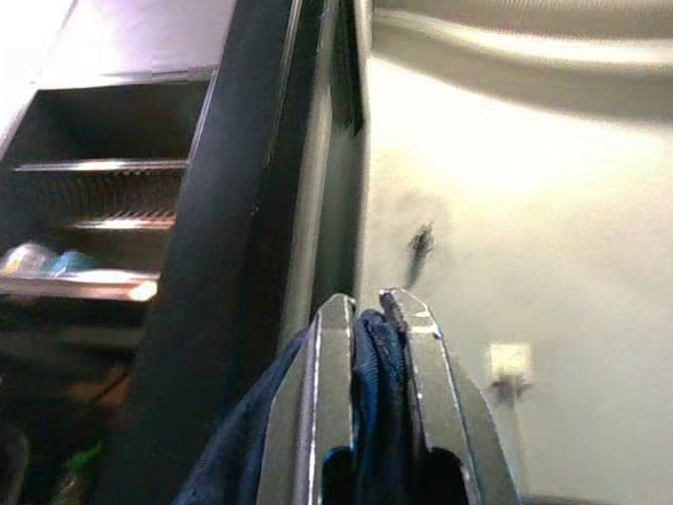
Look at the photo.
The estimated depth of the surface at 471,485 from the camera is 61 millimeters.
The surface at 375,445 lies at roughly 72 millimeters from the camera.
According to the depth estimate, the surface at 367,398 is 76 millimeters from the camera.
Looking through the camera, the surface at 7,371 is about 845 millimeters away.
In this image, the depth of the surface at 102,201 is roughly 908 millimeters.
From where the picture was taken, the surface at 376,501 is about 67 millimeters away.
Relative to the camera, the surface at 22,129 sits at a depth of 887 millimeters.
